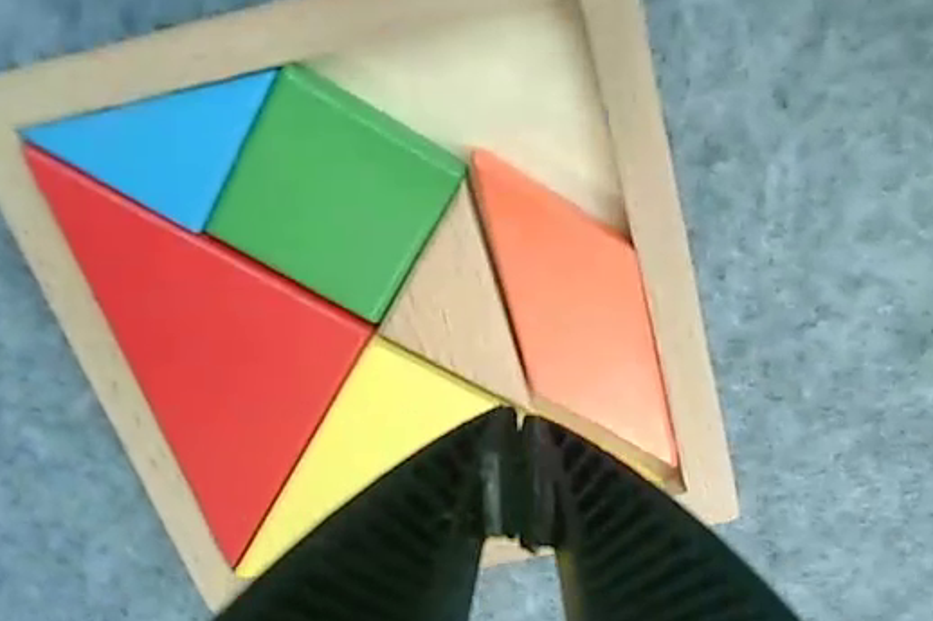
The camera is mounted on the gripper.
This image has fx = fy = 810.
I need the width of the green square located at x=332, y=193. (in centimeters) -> Around 3.6 centimeters.
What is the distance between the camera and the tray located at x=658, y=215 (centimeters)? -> Around 14.9 centimeters.
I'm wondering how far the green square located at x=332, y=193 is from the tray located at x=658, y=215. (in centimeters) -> Around 5.9 centimeters.
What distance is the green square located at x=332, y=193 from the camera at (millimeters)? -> Around 145 millimeters.
